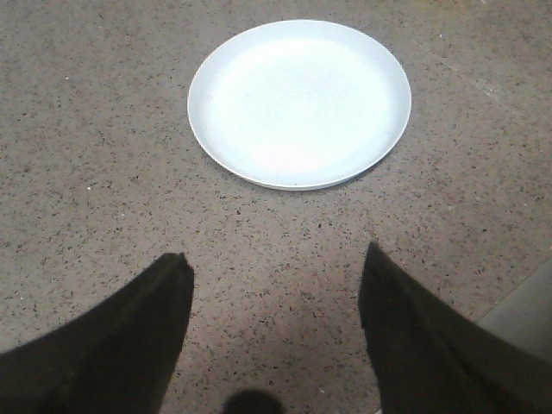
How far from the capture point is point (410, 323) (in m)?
0.09

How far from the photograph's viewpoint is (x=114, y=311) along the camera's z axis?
0.275ft

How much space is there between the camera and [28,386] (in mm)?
61

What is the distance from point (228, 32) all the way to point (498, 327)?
0.35 m

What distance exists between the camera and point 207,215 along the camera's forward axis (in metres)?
0.32

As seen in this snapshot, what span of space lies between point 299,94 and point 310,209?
0.11 metres

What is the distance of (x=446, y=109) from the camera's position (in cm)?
36.0

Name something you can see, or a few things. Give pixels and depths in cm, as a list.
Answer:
- plate [300, 103]: 36.8 cm

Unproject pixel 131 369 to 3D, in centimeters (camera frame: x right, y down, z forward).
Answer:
(-2.8, 3.6, 8.4)

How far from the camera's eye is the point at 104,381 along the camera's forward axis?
0.07m

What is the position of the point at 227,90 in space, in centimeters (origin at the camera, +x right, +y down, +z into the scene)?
(-4.4, -8.8, 37.9)

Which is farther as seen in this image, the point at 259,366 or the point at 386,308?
the point at 259,366

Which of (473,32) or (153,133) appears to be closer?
(153,133)

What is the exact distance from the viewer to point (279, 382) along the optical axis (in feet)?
0.84

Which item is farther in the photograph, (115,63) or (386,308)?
(115,63)

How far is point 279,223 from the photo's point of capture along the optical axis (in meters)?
0.31

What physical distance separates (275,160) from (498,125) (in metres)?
0.18

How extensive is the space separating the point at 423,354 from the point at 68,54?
1.464 ft
